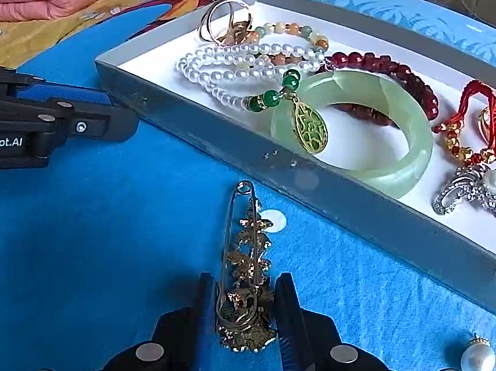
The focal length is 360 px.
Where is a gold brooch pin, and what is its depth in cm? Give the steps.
Position in the image: (247, 268)
Endpoints: (222, 267), (270, 265)
Span in pixels = sqrt((270 - 222)**2 + (267 - 265)**2) = 48 px
Physical span ~ 1.8 cm
Distance from the camera = focal length * physical span / span in pixels = 360 * 1.8 / 48 = 13.5 cm
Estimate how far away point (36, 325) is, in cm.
12.0
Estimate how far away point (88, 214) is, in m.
0.16
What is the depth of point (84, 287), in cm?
13.1
